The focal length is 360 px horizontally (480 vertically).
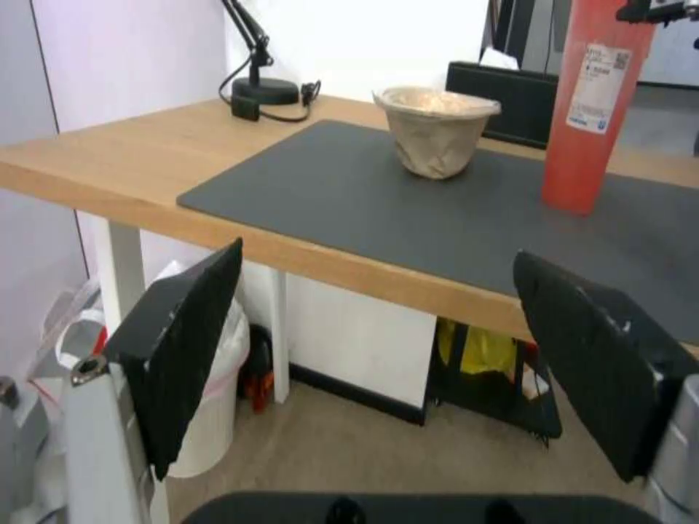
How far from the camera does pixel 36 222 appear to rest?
2.639ft

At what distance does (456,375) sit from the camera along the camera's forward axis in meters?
1.198

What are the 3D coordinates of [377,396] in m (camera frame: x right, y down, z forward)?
(0.096, 0.336, 1.188)

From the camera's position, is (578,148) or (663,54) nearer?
(578,148)

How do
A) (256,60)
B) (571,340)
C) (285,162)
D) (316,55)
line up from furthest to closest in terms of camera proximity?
1. (316,55)
2. (256,60)
3. (285,162)
4. (571,340)

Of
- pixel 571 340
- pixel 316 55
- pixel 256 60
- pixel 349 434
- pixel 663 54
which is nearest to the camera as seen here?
pixel 571 340

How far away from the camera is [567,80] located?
36.4 centimetres

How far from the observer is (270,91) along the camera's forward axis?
73.3cm

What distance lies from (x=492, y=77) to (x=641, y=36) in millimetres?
336

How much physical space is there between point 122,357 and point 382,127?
2.046 ft

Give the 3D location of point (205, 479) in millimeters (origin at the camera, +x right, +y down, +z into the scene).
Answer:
(-406, 462, 993)

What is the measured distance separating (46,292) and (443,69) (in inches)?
40.83

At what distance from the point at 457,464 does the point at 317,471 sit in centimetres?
42.7

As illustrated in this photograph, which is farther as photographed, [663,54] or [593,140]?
[663,54]

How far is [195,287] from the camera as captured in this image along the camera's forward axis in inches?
3.92

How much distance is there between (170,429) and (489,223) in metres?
0.334

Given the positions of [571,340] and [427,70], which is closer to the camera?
[571,340]

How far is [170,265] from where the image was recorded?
101.7 cm

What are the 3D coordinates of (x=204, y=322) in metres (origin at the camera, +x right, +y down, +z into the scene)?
(-0.043, 0.013, 0.104)

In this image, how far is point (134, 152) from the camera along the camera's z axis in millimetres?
433

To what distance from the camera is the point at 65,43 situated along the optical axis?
0.782 metres

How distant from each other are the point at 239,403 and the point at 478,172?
3.241 ft

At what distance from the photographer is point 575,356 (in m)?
0.096
